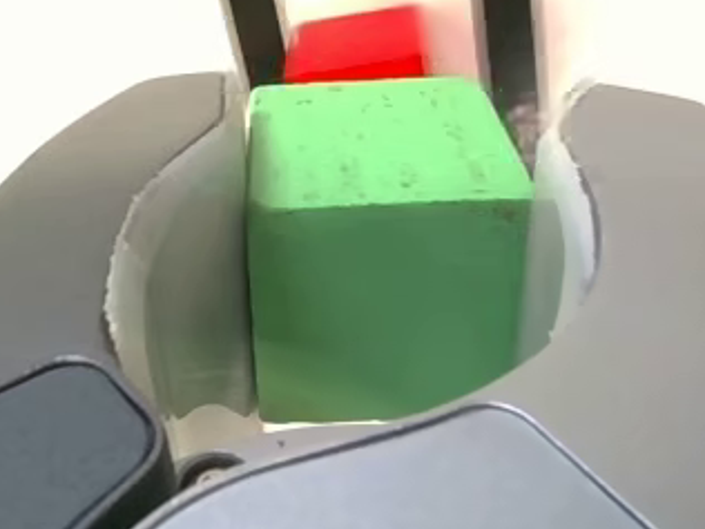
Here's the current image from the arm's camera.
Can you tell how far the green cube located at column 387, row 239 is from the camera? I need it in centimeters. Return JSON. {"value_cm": 11.3}
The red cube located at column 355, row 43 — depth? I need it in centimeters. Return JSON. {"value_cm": 25.9}
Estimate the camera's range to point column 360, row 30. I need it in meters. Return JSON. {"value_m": 0.266}
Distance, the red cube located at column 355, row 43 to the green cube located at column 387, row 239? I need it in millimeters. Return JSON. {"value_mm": 159}
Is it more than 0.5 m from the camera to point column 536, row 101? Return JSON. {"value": false}
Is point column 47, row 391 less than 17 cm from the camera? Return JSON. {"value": true}
